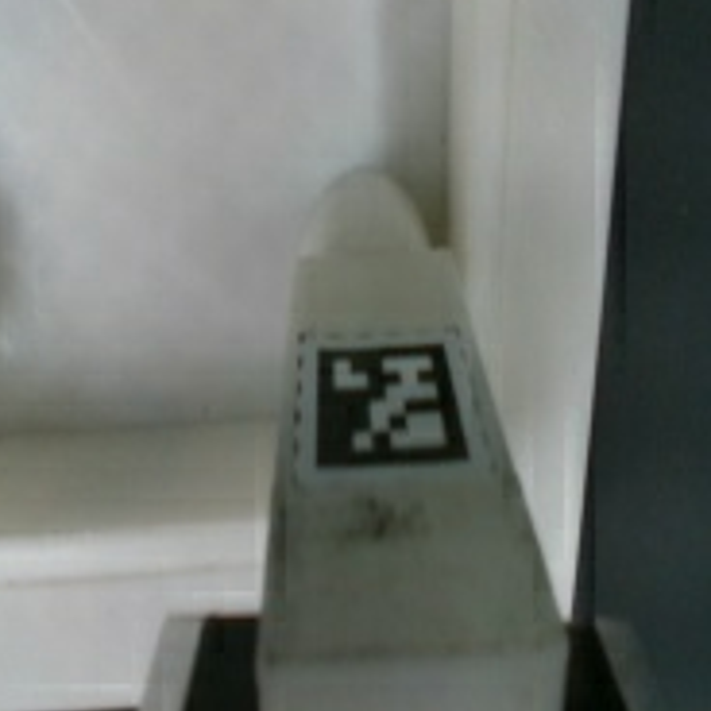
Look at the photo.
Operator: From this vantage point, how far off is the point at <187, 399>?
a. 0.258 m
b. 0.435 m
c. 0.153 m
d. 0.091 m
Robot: c
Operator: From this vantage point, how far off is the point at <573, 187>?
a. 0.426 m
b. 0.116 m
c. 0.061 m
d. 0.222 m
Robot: b
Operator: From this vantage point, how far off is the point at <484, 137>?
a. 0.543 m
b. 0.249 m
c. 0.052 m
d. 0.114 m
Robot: d
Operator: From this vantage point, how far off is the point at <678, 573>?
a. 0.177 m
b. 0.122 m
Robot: a
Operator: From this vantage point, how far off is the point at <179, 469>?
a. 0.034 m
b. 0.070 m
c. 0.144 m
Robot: c
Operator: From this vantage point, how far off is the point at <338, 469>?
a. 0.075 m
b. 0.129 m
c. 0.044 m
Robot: a
